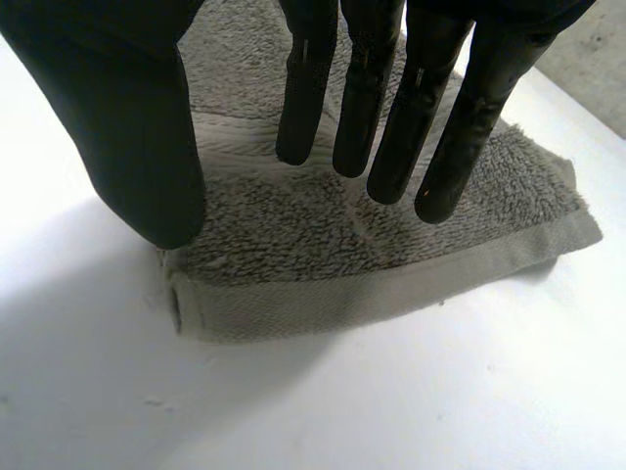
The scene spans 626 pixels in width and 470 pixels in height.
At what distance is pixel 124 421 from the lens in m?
0.098

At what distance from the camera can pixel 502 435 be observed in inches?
5.33

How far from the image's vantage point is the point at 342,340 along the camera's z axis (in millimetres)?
133

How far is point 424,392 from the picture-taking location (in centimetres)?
13.3

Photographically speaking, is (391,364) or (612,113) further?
(612,113)

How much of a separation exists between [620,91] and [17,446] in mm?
779

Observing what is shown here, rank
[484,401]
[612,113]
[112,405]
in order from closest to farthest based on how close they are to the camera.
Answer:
[112,405], [484,401], [612,113]

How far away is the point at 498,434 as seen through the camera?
135 millimetres

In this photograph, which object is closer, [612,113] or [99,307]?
[99,307]

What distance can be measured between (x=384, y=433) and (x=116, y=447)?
0.249ft

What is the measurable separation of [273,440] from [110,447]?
0.041m

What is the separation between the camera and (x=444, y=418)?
0.428 feet

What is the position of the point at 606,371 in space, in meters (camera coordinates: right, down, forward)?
(0.145, 0.068, 0.186)

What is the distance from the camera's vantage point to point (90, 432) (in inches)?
3.70

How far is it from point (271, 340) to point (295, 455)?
3.4 centimetres

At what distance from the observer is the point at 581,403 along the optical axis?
0.163 meters

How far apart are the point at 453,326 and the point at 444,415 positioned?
3.8 centimetres

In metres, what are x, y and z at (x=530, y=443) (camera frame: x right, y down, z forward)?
(0.080, 0.077, 0.139)

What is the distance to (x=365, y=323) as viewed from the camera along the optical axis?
141 mm

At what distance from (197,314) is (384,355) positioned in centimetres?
6.6

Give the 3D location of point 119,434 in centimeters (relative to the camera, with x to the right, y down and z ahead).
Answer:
(-4.8, 5.1, 9.6)

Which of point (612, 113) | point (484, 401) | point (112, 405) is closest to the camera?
point (112, 405)

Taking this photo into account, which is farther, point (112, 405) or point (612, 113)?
point (612, 113)
